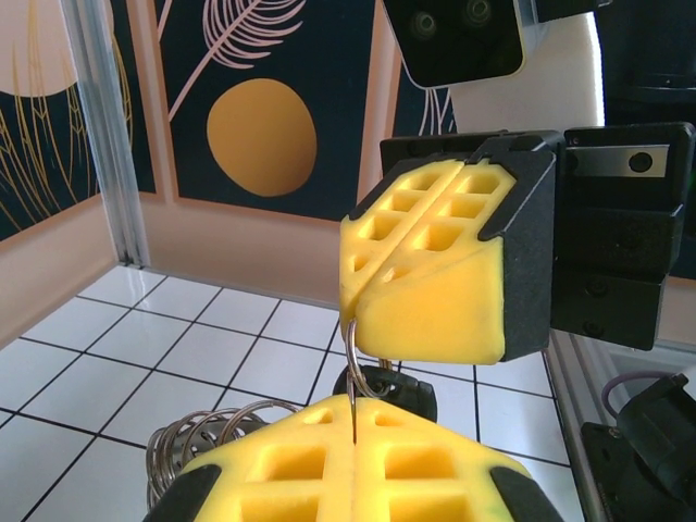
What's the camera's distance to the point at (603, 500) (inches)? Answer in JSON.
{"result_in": 16.6}

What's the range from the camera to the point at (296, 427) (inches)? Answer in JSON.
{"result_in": 3.0}

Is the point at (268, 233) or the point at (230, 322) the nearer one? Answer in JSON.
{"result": "point at (230, 322)"}

